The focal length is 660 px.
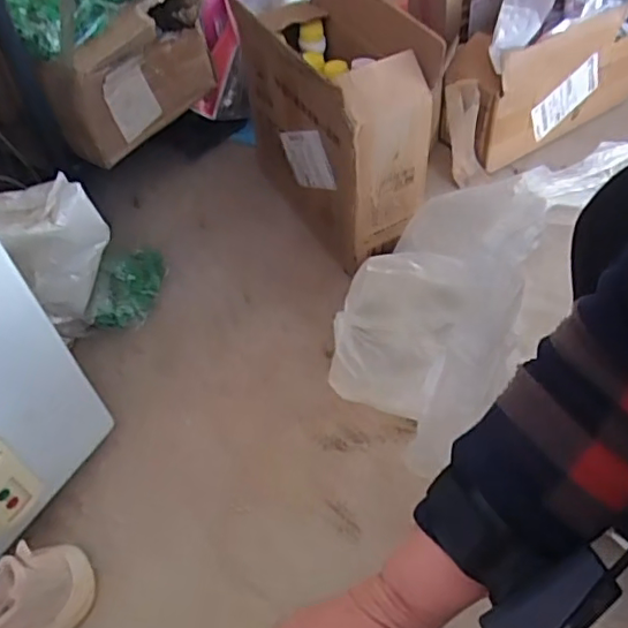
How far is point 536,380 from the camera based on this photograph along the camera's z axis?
348 mm

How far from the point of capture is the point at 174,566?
650 mm

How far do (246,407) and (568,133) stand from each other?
2.130 ft

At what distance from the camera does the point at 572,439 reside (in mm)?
329

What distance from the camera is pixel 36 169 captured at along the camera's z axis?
0.89 metres

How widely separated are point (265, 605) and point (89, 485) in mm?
235

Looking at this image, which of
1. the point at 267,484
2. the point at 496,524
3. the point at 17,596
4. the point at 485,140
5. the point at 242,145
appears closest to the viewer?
the point at 496,524

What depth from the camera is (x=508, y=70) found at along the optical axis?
83.4 centimetres

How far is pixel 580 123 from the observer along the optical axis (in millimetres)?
993

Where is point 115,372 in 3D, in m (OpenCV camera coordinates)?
(-0.237, 0.069, 0.792)

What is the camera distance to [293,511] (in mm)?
683

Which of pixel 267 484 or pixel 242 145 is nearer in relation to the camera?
pixel 267 484

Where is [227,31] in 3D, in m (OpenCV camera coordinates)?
(-0.138, -0.450, 1.034)

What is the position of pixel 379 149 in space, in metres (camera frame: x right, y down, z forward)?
(0.071, -0.179, 0.705)

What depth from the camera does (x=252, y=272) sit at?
889 mm

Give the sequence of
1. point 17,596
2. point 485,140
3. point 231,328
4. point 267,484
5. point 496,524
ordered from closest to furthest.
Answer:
point 496,524, point 17,596, point 267,484, point 231,328, point 485,140

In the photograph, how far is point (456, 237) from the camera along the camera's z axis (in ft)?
2.18

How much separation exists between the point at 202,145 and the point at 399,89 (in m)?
0.41

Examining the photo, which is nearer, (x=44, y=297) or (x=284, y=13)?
(x=44, y=297)

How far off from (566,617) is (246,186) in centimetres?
78.7

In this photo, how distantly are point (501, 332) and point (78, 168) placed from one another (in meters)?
0.65

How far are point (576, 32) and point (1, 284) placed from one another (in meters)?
0.76

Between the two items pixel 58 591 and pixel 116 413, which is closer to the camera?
pixel 58 591
